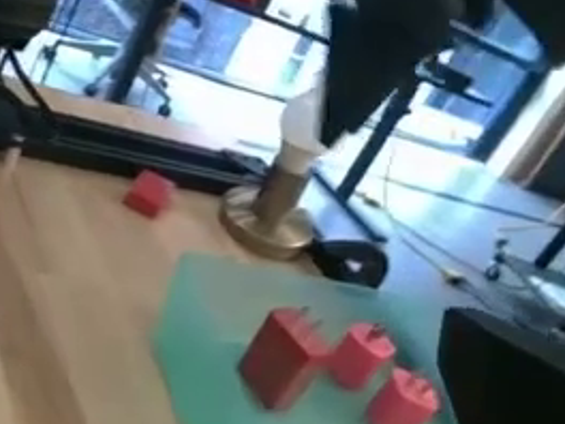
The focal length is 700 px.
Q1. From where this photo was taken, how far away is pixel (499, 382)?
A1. Around 9.8 cm.

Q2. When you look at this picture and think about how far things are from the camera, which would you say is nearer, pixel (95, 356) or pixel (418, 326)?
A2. Pretty sure it's pixel (95, 356).

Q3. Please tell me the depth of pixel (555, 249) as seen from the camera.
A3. Estimated at 370.6 cm.

